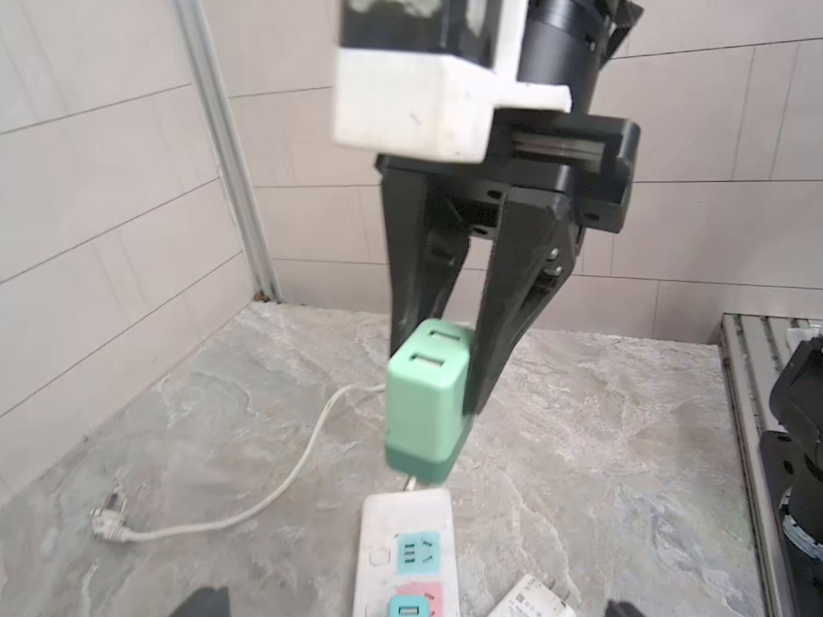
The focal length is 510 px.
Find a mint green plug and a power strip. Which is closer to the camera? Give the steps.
Mint green plug: at (427, 434), depth ≈ 18.4 cm
Power strip: at (406, 532), depth ≈ 41.6 cm
Compare the depths: 18.4 < 41.6
Answer: mint green plug
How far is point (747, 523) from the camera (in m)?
0.418
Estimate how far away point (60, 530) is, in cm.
49.8
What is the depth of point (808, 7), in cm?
49.6
